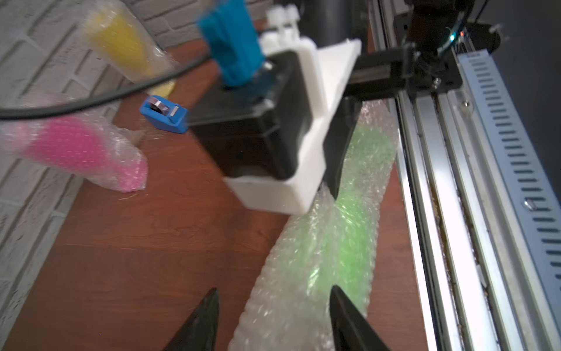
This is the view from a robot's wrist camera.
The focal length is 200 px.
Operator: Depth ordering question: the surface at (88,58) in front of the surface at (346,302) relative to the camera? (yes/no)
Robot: No.
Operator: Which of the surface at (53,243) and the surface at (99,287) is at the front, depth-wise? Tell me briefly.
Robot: The closer one is the surface at (99,287).
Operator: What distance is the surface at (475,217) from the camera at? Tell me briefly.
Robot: It's roughly 23.7 cm from the lens.
